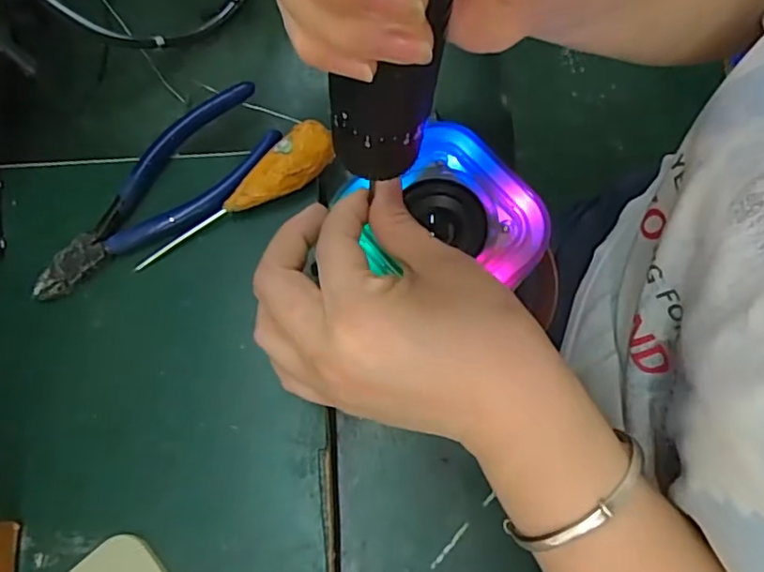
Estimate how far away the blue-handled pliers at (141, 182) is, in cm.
33.0
